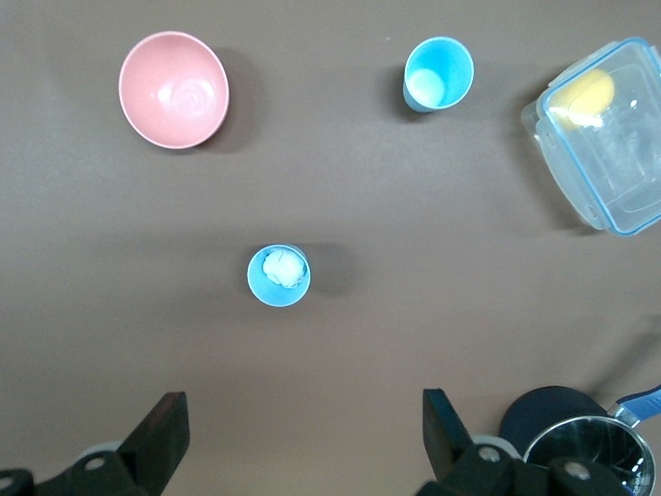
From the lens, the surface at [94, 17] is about 21 inches away.
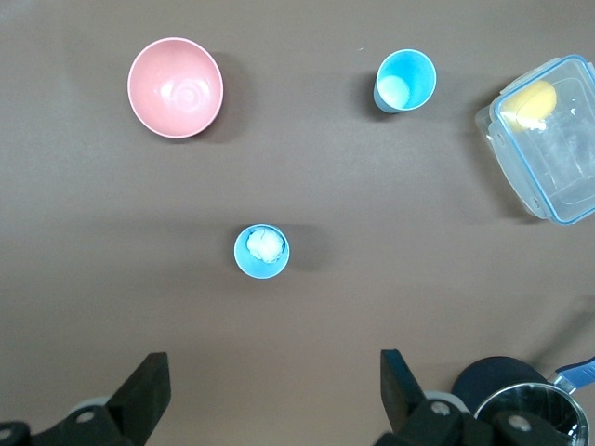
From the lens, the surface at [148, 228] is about 23 inches away.
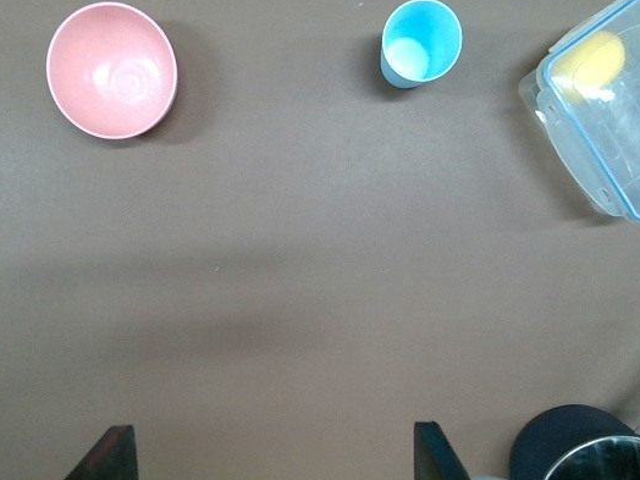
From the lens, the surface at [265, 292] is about 22 inches away.
